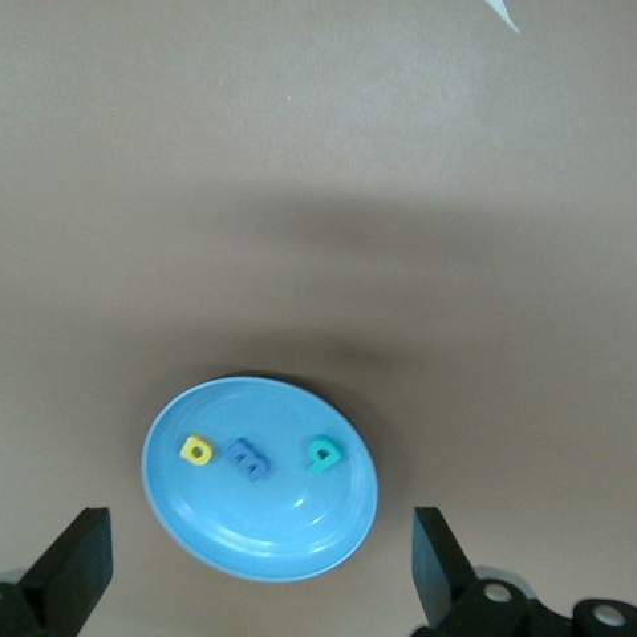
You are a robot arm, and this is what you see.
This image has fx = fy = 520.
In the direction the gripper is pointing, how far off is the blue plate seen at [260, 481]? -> 27.5 cm
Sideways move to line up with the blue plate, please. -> left: 2.1 cm
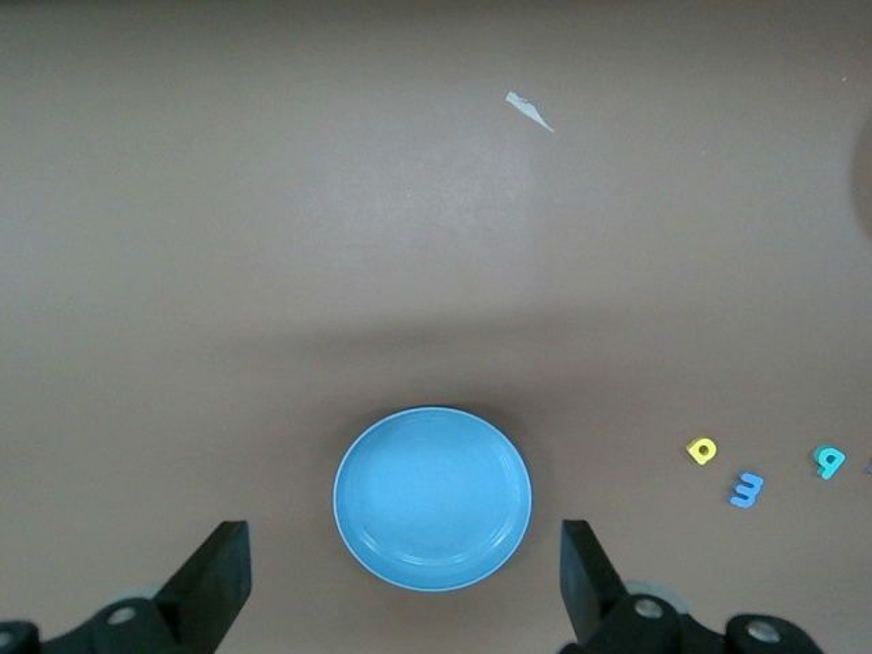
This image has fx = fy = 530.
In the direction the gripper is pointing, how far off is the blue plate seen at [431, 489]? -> 37.0 cm
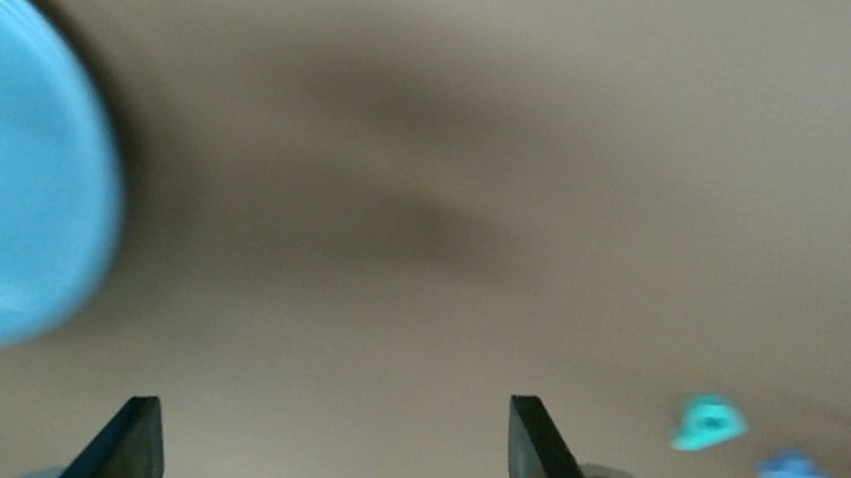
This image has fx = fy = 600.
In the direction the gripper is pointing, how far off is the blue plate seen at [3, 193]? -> 11.7 cm
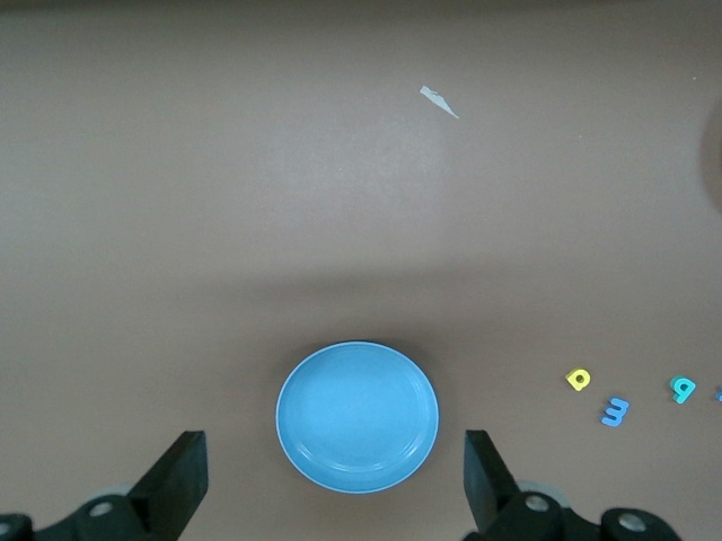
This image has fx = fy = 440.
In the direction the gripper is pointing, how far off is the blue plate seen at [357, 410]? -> 37.4 cm
